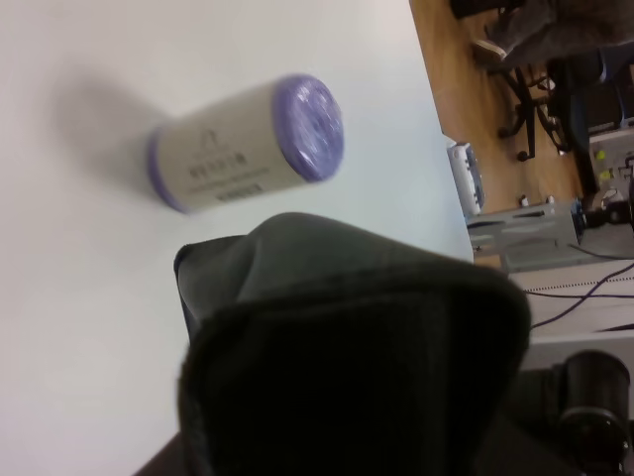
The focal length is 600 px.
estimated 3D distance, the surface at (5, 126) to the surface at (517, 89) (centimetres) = 404.4
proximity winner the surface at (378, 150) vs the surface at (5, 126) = surface at (5, 126)
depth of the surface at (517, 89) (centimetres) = 395.0
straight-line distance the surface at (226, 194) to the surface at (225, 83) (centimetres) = 13.1
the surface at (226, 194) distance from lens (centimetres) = 35.6
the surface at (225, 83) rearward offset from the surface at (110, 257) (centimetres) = 12.6
